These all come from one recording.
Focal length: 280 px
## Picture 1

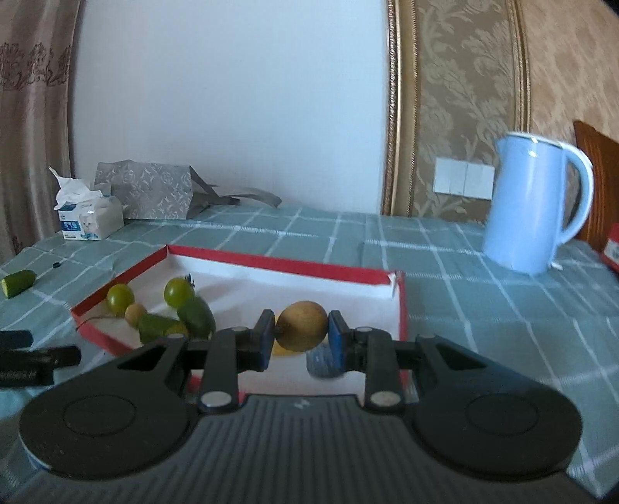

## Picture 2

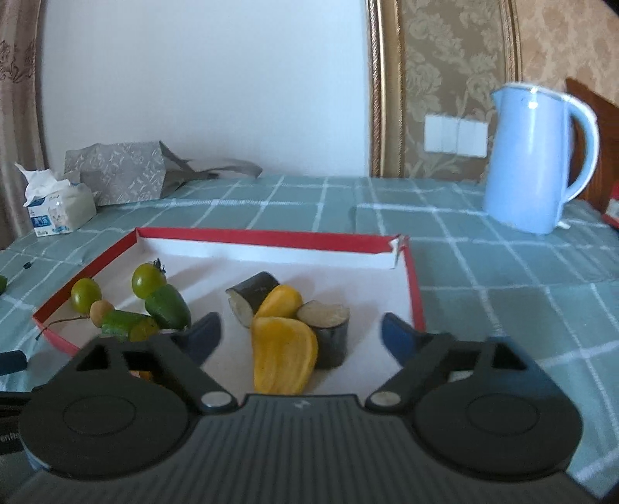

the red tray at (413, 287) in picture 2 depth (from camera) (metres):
0.209
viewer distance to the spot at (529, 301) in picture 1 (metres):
0.306
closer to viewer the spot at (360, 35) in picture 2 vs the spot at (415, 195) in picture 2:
spot at (415, 195) in picture 2
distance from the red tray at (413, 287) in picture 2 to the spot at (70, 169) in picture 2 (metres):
0.699
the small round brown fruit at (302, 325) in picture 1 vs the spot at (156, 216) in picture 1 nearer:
small round brown fruit at (302, 325) in picture 1
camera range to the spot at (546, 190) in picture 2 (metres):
0.322
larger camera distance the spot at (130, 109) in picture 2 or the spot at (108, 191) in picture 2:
spot at (130, 109) in picture 2
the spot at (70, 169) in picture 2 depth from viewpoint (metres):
0.483
